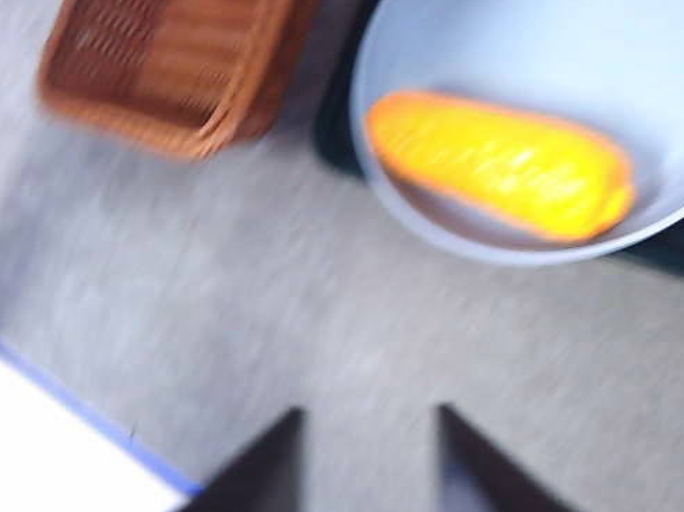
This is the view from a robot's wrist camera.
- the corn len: 13.0 cm
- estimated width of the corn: 4.6 cm
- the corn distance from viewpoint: 26.8 cm
